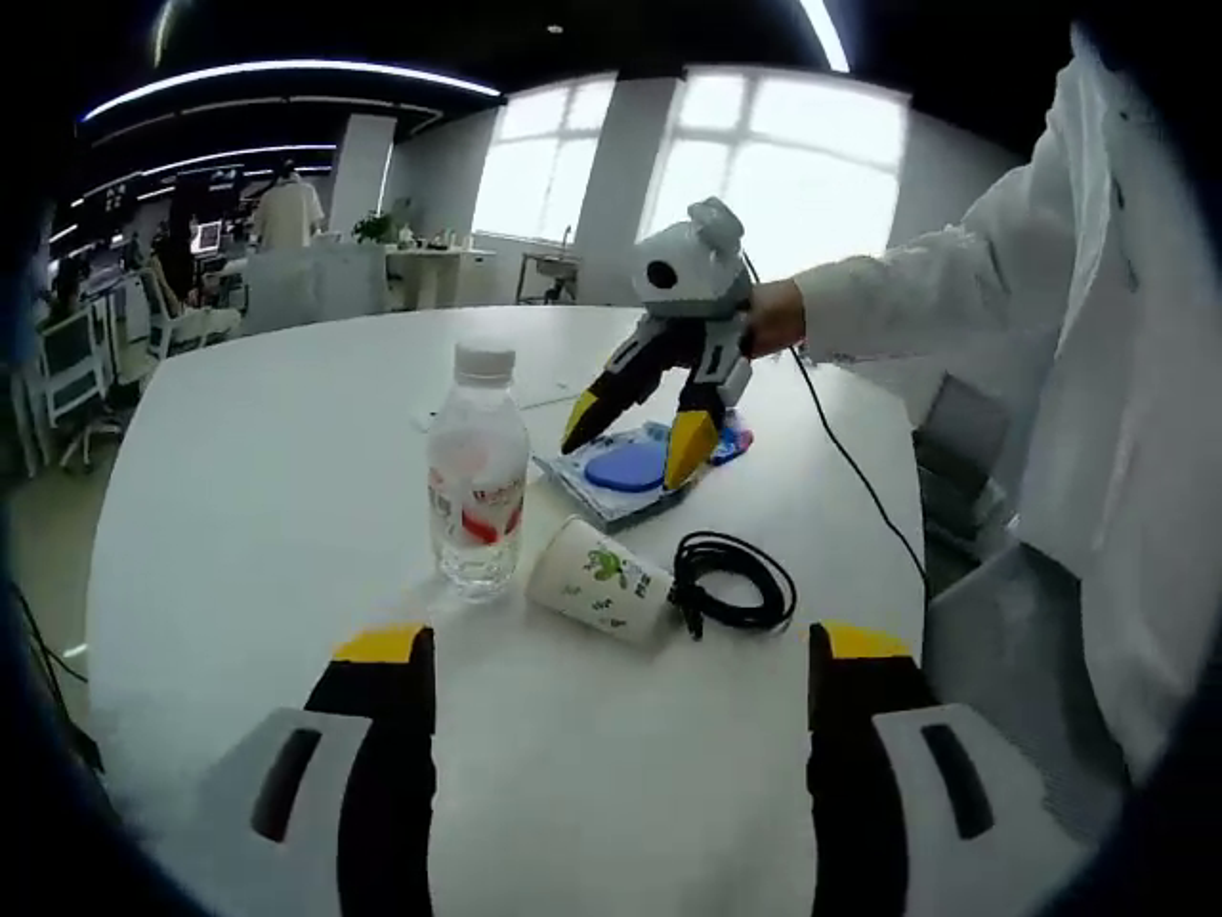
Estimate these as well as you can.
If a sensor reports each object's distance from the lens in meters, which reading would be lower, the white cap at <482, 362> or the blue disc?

The white cap

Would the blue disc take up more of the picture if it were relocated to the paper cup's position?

Yes

